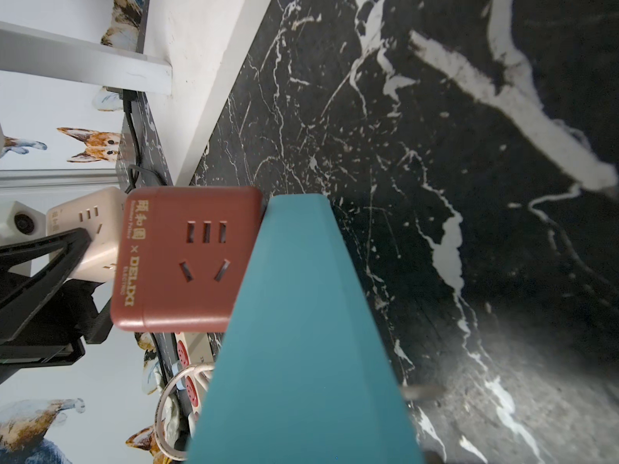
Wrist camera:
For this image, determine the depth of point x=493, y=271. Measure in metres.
0.097 m
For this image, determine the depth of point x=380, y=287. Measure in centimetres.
13.3 cm
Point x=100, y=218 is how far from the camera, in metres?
0.199 m
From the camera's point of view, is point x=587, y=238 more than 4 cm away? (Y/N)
Y
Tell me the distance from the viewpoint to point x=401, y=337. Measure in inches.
5.1 in
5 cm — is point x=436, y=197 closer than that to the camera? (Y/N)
N
